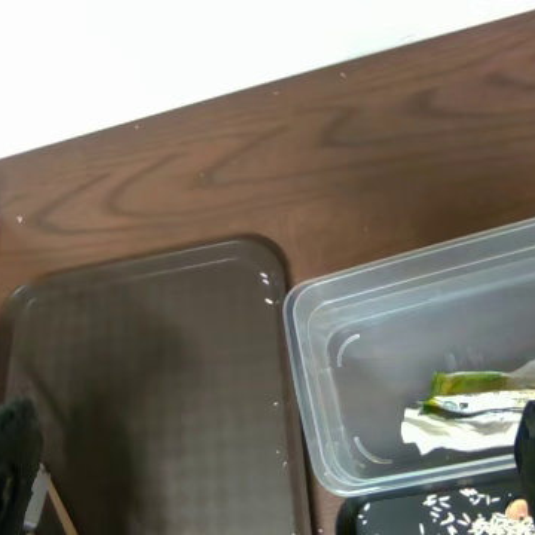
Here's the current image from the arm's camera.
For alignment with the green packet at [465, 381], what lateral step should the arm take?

Right 13.5 centimeters

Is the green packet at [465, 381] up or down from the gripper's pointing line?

Down

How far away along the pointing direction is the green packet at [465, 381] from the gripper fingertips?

Around 20.4 centimeters

